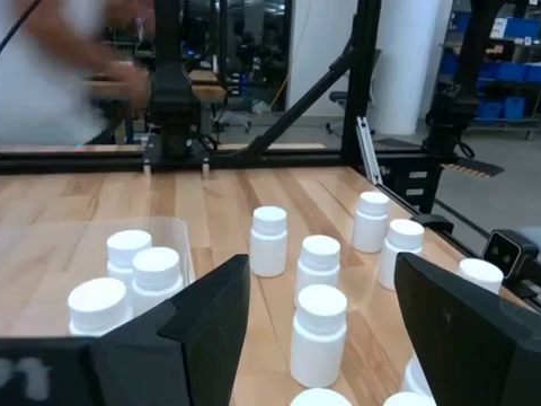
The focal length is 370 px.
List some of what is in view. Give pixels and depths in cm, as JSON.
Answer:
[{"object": "bottles", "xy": [320, 327], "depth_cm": 25.1}]

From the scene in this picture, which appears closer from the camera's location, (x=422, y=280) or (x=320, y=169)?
(x=422, y=280)

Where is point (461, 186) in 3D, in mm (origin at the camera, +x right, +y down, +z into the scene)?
(1724, -147, 3178)

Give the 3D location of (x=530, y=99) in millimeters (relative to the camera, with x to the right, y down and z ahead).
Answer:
(3420, -1359, 4564)

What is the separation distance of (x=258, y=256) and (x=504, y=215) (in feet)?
9.297

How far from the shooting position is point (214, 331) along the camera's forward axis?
75 mm

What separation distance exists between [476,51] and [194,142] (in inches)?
23.92

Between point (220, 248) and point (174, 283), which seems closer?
point (174, 283)

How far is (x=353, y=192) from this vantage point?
65.3cm

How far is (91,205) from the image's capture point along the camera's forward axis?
1.831 feet

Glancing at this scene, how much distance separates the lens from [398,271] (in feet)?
0.331

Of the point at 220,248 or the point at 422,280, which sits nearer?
the point at 422,280

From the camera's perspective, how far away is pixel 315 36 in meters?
3.931

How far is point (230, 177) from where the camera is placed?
69.4cm

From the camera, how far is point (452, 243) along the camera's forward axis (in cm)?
48.9

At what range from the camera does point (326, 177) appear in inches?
28.30

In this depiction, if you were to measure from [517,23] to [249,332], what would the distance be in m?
5.126

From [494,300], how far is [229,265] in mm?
62
